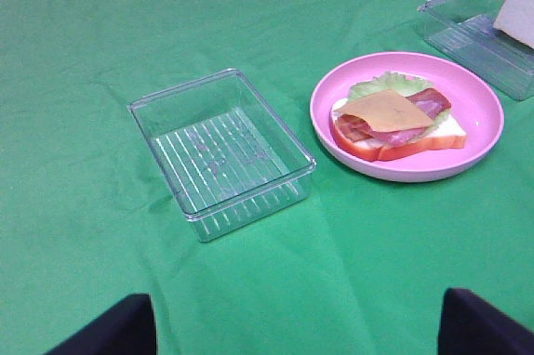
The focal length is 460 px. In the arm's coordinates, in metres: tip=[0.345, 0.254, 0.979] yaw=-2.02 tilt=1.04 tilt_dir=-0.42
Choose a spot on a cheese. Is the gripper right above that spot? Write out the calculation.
Cheese: at (387, 111)
Where the gripper would land: below the picture
Offset right in the picture ≈ 0.097 m
Offset up in the picture ≈ 0.347 m
Picture right, in the arm's axes = (cos(yaw), sin(yaw)) = (cos(-2.02), sin(-2.02)) = (-0.434, -0.901)
Picture up, in the arm's axes = (-sin(yaw), cos(yaw)) = (0.901, -0.434)
Move = offset right * picture right + offset up * picture up = 0.097 * (-0.434, -0.901) + 0.347 * (0.901, -0.434) = (0.271, -0.238) m
Goal = tip + move = (0.345, 0.254) + (0.271, -0.238) = (0.616, 0.016) m
Length of the move = sqrt(0.271^2 + (-0.238)^2) = 0.361 m
Lined up (within 0.02 m)? 0.361 >= 0.02, so no
